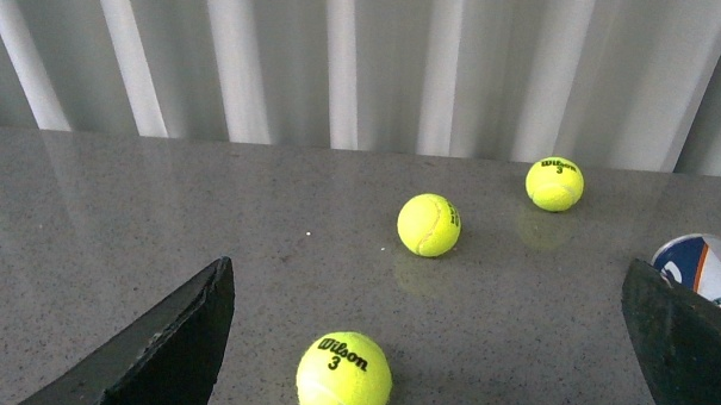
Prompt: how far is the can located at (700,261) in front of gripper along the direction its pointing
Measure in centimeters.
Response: Roughly 20.6 centimeters.

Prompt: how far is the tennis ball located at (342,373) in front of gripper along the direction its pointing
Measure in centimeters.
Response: Roughly 13.6 centimeters.

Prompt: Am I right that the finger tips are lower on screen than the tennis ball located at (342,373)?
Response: No.

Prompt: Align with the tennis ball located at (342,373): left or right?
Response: From what I can see, left.

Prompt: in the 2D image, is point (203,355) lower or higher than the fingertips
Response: In the 2D image, point (203,355) appears lower than the fingertips.

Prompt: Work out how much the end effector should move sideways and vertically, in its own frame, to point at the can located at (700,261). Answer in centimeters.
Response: Move the gripper 23.9 centimeters to the right and 16.9 centimeters down.

